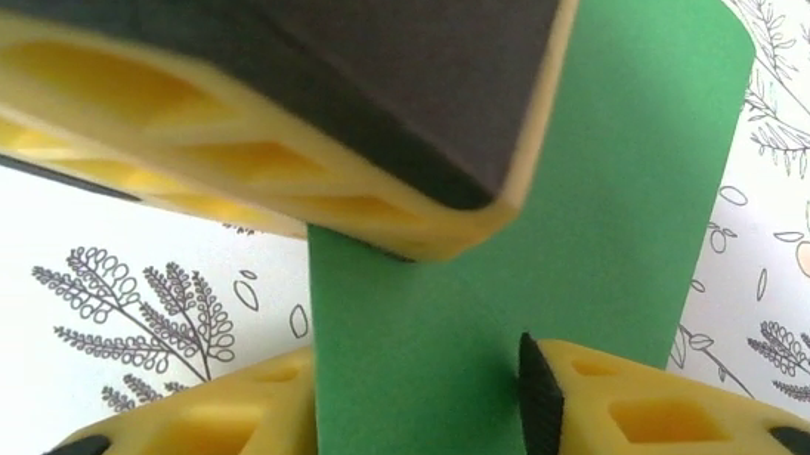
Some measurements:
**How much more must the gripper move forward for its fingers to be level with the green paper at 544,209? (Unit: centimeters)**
2.8 cm

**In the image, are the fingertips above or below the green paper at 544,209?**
Below

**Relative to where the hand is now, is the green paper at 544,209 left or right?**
Right

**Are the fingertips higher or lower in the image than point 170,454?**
Higher

